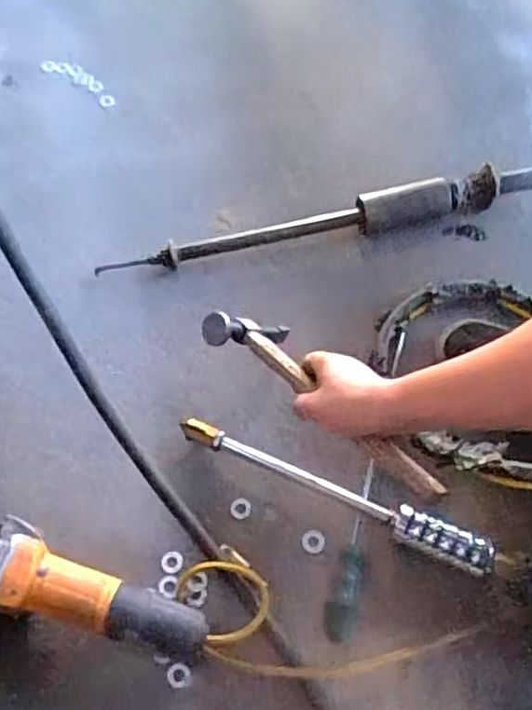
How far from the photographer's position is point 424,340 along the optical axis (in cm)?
81.7

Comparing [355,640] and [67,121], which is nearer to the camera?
[355,640]

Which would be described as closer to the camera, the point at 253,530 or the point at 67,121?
the point at 253,530

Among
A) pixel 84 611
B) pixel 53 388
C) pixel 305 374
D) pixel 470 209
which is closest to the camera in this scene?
pixel 84 611

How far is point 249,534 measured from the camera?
0.705m

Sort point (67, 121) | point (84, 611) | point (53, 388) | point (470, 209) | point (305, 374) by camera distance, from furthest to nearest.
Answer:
point (67, 121) → point (470, 209) → point (53, 388) → point (305, 374) → point (84, 611)

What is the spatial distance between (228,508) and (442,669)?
0.913 ft

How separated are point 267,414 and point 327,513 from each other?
0.139 meters

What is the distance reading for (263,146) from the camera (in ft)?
3.432

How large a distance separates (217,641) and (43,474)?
0.944 ft

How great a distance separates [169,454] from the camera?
0.737 meters

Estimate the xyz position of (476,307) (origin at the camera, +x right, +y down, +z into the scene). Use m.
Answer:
(0.272, -0.061, 0.833)

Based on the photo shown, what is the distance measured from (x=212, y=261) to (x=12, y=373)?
0.303 meters

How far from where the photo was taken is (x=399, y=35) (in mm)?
1235

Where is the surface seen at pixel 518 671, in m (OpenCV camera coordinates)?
(0.256, 0.321, 0.638)

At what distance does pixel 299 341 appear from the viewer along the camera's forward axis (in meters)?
0.864

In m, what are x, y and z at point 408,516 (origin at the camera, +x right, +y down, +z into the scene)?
(0.152, 0.173, 0.678)

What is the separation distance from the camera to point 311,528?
27.78 inches

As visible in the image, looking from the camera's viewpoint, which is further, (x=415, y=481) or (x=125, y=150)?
(x=125, y=150)

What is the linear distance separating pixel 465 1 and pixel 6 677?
1367 millimetres

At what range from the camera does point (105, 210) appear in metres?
0.992

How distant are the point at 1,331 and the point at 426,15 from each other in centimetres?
99.8

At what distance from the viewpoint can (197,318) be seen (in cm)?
85.7
